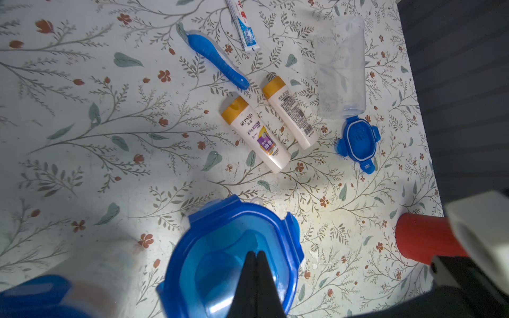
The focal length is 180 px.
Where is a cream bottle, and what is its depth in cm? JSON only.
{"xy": [239, 115], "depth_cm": 25.1}
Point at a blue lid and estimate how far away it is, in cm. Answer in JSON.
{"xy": [361, 135], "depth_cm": 37.2}
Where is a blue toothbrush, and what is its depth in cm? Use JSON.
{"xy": [202, 43], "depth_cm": 24.8}
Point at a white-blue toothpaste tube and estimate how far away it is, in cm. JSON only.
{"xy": [237, 12], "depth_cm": 27.9}
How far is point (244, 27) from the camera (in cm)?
28.4
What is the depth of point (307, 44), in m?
0.347
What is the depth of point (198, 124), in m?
0.252
